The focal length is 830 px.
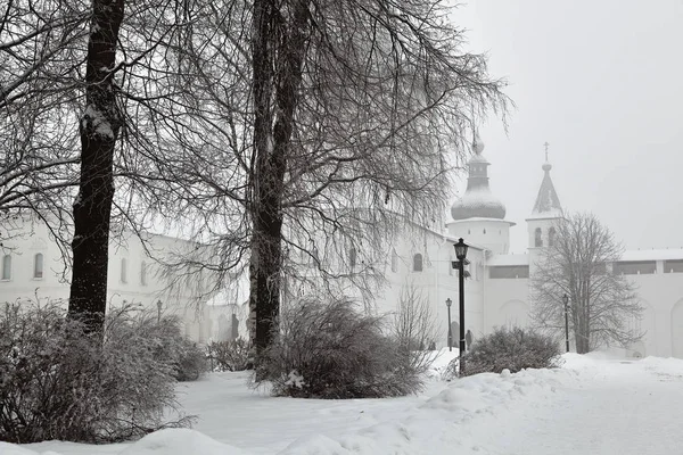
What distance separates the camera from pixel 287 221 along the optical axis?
52.0 ft

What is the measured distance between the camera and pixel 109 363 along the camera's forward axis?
6848mm

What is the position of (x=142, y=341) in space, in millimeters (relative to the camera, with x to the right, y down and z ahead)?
(-1772, 1020, 7441)

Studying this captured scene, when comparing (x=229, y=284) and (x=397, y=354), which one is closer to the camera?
(x=397, y=354)

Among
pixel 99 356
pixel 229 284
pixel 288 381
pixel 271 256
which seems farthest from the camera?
pixel 229 284

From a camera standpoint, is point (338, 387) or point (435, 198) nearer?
point (338, 387)

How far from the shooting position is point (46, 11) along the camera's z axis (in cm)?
925

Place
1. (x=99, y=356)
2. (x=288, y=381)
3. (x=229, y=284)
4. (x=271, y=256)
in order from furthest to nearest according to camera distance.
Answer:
(x=229, y=284)
(x=271, y=256)
(x=288, y=381)
(x=99, y=356)

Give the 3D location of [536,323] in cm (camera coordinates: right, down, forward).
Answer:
(1368, 674, 5844)

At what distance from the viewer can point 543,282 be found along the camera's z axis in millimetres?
50719

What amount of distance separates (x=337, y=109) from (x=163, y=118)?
8.85 feet

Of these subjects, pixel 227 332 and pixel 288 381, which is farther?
pixel 227 332

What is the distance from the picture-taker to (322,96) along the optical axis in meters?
6.80

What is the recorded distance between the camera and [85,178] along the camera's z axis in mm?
9477

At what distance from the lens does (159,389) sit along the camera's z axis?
7.35m

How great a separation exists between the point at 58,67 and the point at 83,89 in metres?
1.08

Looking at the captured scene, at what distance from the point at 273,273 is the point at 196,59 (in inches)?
278

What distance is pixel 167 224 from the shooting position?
46.2 ft

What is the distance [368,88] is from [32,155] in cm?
476

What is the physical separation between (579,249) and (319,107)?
43.3m

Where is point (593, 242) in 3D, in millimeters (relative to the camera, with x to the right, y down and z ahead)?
(14810, 903, 49000)

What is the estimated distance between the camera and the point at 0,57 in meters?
11.0

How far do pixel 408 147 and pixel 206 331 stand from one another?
156 feet
